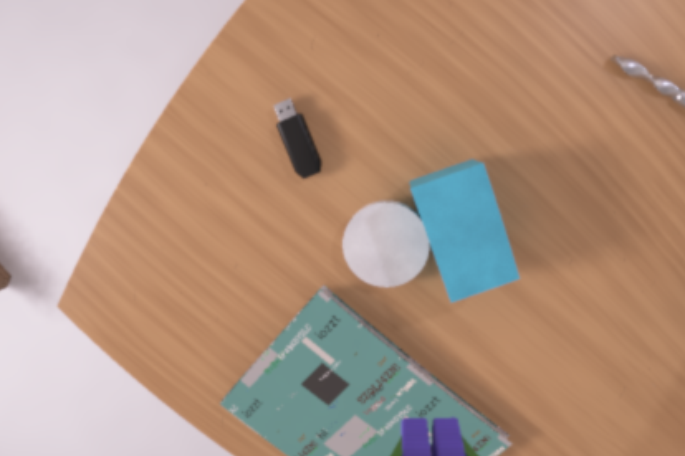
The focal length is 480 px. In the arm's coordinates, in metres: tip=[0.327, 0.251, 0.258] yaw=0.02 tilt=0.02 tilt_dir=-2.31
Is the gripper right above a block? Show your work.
Block: at (465, 228)
Where the gripper would land: (416, 271)
Gap right in the image ≈ 0.027 m
Gap up in the image ≈ 0.038 m
Image right, in the arm's axes = (cos(yaw), sin(yaw)) = (cos(0.02), sin(0.02)) = (1.000, 0.020)
Image up, in the arm's axes = (-sin(yaw), cos(yaw)) = (-0.020, 1.000)
Move = gap right × image right + gap up × image up = 0.027 × (1.000, 0.020) + 0.038 × (-0.020, 1.000) = (0.026, 0.039) m
New position = tip + move = (0.327, 0.251) + (0.026, 0.039) = (0.353, 0.290) m
Distance to move = √(0.026² + 0.039²) = 0.047 m
Lined up (within 0.02 m)? 0.047 ≥ 0.02, so no
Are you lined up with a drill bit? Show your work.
Drill bit: at (672, 91)
Where the gripper would land: (416, 271)
Gap right in the image ≈ 0.178 m
Gap up in the image ≈ 0.130 m
Image right, in the arm's axes = (cos(yaw), sin(yaw)) = (cos(0.02), sin(0.02)) = (1.000, 0.020)
Image up, in the arm's axes = (-sin(yaw), cos(yaw)) = (-0.020, 1.000)
Move = gap right × image right + gap up × image up = 0.178 × (1.000, 0.020) + 0.130 × (-0.020, 1.000) = (0.175, 0.134) m
New position = tip + move = (0.327, 0.251) + (0.175, 0.134) = (0.502, 0.385) m
Distance to move = √(0.175² + 0.134²) = 0.220 m
Lined up (within 0.02 m)? 0.220 ≥ 0.02, so no
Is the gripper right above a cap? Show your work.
Cap: at (386, 243)
Where the gripper would land: (416, 271)
Gap right in the image ≈ -0.020 m
Gap up in the image ≈ 0.022 m
Image right, in the arm's axes = (cos(yaw), sin(yaw)) = (cos(0.02), sin(0.02)) = (1.000, 0.020)
Image up, in the arm's axes = (-sin(yaw), cos(yaw)) = (-0.020, 1.000)
Move = gap right × image right + gap up × image up = -0.020 × (1.000, 0.020) + 0.022 × (-0.020, 1.000) = (-0.020, 0.022) m
New position = tip + move = (0.327, 0.251) + (-0.020, 0.022) = (0.307, 0.273) m
Distance to move = √((-0.020)² + 0.022²) = 0.030 m
Lined up (within 0.02 m)? 0.030 ≥ 0.02, so no
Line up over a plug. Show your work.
Plug: at (296, 139)
Where the gripper would land: (416, 271)
Gap right in the image ≈ -0.076 m
Gap up in the image ≈ 0.090 m
Image right, in the arm's axes = (cos(yaw), sin(yaw)) = (cos(0.02), sin(0.02)) = (1.000, 0.020)
Image up, in the arm's axes = (-sin(yaw), cos(yaw)) = (-0.020, 1.000)
Move = gap right × image right + gap up × image up = -0.076 × (1.000, 0.020) + 0.090 × (-0.020, 1.000) = (-0.078, 0.088) m
New position = tip + move = (0.327, 0.251) + (-0.078, 0.088) = (0.249, 0.339) m
Distance to move = √((-0.078)² + 0.088²) = 0.118 m
Lined up before moving (within 0.02 m)? 0.118 ≥ 0.02, so no
